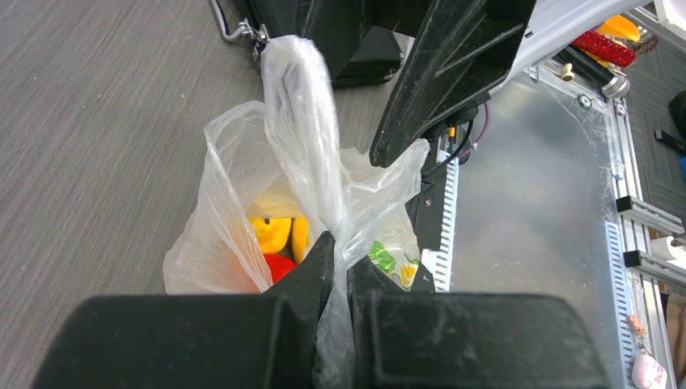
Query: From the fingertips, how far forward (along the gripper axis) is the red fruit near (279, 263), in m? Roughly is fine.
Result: Close to 0.11 m.
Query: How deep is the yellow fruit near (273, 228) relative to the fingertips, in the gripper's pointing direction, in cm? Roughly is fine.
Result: It's 15 cm.
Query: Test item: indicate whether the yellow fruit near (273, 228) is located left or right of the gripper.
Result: Left, I think.
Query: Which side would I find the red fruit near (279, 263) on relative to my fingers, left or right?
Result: Left, no doubt.
